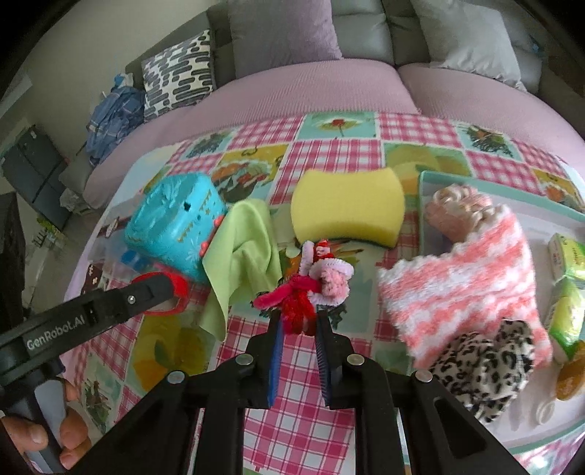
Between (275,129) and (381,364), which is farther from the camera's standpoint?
(275,129)

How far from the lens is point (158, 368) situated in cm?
17.8

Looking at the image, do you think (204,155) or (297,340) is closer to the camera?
(297,340)

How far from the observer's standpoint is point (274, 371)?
0.248 ft

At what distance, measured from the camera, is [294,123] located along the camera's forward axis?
0.324 metres

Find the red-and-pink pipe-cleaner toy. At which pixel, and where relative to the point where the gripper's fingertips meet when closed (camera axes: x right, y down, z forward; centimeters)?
(311, 282), offset (0.7, -2.4, -1.2)

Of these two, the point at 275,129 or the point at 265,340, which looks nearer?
the point at 265,340

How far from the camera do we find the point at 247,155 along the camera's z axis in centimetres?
30.8

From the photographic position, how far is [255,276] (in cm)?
17.7

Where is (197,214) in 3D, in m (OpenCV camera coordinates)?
(-0.075, -0.033, 0.156)

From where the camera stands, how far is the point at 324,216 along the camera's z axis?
17.9cm

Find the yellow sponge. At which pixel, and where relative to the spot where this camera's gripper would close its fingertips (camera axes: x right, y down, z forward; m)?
(348, 208), offset (0.041, -0.077, 0.047)

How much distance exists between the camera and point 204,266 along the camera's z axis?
0.153 meters

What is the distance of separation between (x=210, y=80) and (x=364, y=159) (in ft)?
3.052

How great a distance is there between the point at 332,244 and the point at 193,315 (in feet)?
0.490

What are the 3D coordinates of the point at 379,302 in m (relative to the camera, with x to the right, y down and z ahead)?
(0.064, 0.034, 0.163)

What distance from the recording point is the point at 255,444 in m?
0.128

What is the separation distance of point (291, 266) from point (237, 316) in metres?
0.066

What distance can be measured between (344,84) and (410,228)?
431mm
